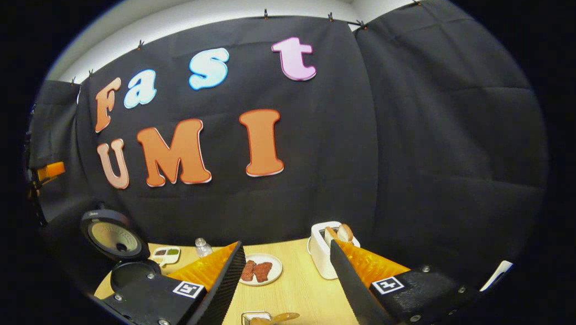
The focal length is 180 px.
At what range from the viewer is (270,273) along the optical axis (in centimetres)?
52.6

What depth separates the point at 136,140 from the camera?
24.05 inches

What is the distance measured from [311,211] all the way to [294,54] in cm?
83.1

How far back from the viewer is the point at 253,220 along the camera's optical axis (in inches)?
29.94

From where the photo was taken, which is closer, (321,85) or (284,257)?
(284,257)

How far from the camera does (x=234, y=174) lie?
2.344 feet

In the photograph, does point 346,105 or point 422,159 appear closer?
point 422,159

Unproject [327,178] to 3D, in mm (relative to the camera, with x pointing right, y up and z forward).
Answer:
(179, -80, 775)

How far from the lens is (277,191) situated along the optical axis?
0.75 m

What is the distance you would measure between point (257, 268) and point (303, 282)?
18.9 cm

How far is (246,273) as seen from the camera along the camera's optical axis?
51.8cm

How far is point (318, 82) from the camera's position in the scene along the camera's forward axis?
2.297ft

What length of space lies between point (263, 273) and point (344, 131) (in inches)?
29.04

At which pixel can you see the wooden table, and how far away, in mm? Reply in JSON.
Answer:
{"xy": [293, 295], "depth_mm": 406}

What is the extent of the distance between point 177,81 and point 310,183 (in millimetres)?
807

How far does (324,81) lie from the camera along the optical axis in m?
0.70

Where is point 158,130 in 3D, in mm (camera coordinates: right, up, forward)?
(-578, 165, 623)
